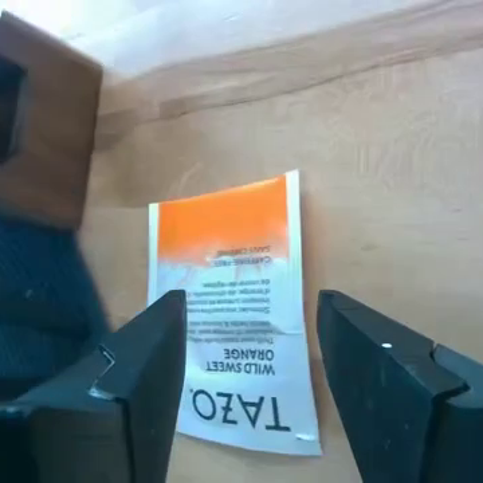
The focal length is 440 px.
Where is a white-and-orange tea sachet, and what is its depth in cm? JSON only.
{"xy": [235, 302], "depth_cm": 14.2}
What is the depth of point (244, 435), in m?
0.134
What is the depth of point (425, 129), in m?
0.113
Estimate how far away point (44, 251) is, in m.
0.204
